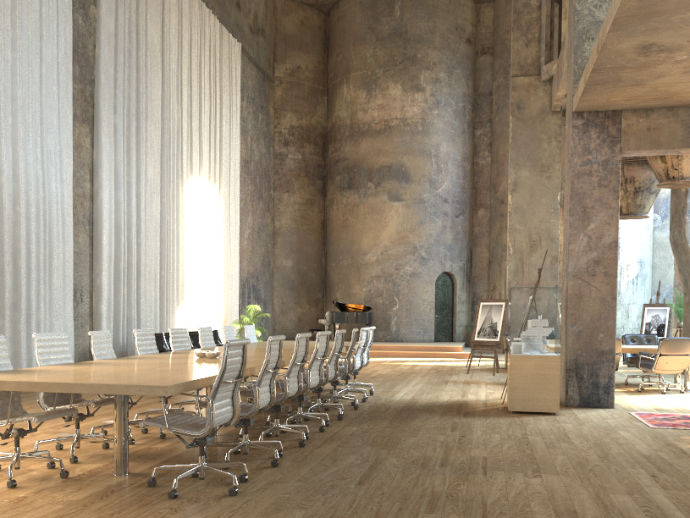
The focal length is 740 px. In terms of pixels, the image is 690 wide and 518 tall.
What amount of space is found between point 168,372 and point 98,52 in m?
10.00

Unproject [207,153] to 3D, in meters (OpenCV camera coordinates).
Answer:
(-3.40, -2.57, 18.63)

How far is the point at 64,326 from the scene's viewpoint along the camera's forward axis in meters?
12.1

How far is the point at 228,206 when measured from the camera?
65.7ft

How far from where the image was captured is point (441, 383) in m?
12.9

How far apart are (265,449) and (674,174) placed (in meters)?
11.0

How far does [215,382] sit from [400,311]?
1925 centimetres

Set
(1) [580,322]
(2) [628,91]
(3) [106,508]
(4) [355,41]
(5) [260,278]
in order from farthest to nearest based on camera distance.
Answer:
(4) [355,41], (5) [260,278], (1) [580,322], (2) [628,91], (3) [106,508]

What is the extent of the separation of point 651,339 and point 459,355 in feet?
25.2

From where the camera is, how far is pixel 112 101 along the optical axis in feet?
45.7

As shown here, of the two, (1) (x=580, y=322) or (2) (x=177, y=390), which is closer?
(2) (x=177, y=390)

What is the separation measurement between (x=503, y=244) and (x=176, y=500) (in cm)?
2084

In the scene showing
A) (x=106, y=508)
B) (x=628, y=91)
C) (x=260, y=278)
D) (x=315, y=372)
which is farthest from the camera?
(x=260, y=278)

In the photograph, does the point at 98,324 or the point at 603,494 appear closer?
the point at 603,494

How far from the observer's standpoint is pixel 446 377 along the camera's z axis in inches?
568

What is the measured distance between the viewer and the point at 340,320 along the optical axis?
2250 centimetres

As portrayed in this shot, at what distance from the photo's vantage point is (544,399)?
898cm

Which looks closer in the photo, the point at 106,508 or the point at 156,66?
the point at 106,508

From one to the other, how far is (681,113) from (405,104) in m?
14.9

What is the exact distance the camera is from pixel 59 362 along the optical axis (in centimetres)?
613

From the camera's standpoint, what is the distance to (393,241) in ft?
78.6

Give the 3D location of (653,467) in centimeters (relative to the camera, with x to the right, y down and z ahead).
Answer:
(245, 166, 585)

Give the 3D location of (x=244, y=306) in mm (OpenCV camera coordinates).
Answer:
(-2961, 1406, 21754)
